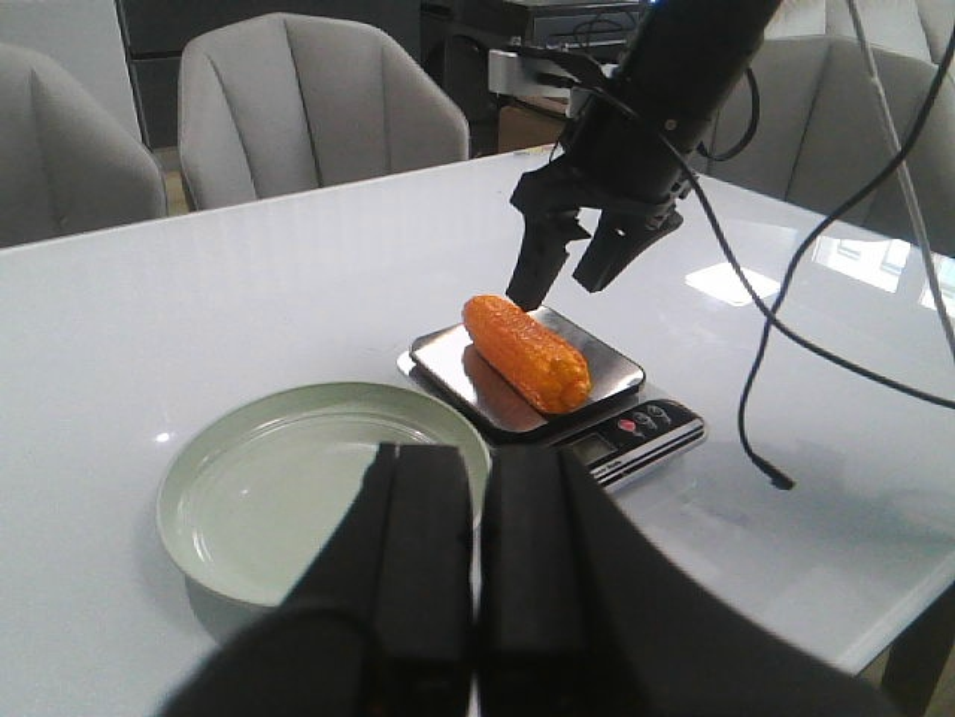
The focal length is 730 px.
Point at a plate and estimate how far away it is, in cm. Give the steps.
Pixel: (260, 489)
Opposite edges: (164, 546), (463, 418)
Span in pixels = √((463 − 164)² + (546 − 418)²) = 325 px
Physical span ≈ 19.4 cm
Distance = focal length × physical span ÷ span in pixels = 730 × 19.4 ÷ 325 = 43.6 cm
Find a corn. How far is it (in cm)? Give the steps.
Pixel: (528, 354)
Opposite edges: (502, 375), (548, 329)
Span in pixels = √((548 − 502)² + (375 − 329)²) = 65 px
Physical span ≈ 4.6 cm
Distance = focal length × physical span ÷ span in pixels = 730 × 4.6 ÷ 65 = 51.7 cm
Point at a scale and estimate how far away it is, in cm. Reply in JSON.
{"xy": [628, 426], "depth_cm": 50.2}
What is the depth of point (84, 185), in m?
1.01
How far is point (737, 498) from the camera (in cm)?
47.9
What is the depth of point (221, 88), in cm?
114.8
